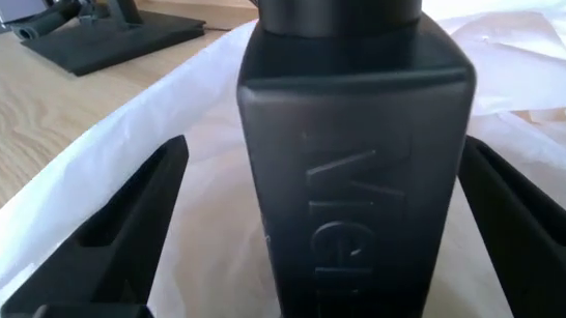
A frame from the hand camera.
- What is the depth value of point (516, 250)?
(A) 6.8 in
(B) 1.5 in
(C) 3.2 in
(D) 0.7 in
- (C) 3.2 in
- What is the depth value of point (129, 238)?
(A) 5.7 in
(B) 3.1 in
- (B) 3.1 in
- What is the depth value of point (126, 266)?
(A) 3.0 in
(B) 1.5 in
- (A) 3.0 in
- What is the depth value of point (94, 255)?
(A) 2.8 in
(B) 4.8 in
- (A) 2.8 in
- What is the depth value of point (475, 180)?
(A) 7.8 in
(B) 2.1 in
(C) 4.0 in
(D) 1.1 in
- (C) 4.0 in
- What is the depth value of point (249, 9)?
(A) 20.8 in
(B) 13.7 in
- (A) 20.8 in
